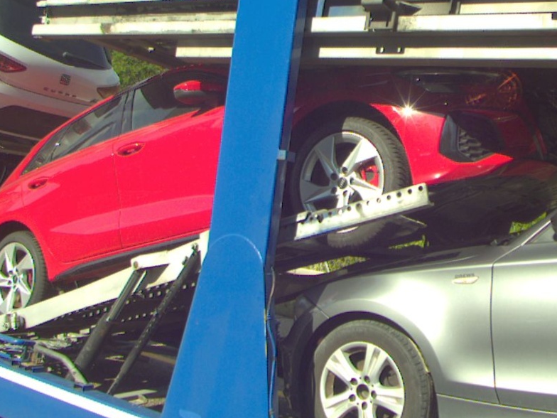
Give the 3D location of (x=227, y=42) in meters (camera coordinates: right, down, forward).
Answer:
(-0.24, -0.79, 3.52)

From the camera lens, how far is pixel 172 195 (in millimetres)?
4063

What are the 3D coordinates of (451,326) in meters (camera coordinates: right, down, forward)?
(0.73, 0.47, 2.88)

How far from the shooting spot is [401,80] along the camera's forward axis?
325cm

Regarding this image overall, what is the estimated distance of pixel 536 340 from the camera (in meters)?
2.68

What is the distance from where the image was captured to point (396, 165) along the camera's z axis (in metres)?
3.21

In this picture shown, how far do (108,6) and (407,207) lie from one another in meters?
2.14

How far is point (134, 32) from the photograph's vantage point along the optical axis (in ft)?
12.6

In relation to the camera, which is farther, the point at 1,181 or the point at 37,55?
the point at 1,181

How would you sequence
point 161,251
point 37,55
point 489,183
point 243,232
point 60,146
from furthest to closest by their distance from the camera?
1. point 60,146
2. point 37,55
3. point 161,251
4. point 243,232
5. point 489,183

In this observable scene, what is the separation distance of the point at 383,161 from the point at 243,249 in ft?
2.54

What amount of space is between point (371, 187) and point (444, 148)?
0.39 metres

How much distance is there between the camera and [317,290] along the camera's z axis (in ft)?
10.3

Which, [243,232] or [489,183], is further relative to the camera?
[243,232]

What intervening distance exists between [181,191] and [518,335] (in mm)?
2065

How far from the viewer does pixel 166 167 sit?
13.4 feet

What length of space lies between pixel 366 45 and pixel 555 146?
96 cm

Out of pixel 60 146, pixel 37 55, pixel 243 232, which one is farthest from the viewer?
pixel 60 146

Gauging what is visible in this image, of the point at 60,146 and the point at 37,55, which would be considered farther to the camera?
the point at 60,146

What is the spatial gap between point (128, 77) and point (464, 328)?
4417mm

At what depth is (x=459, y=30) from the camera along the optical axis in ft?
8.93

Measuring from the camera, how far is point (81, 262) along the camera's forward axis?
14.7 feet

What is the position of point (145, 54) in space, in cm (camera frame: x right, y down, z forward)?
(-84, -96, 464)
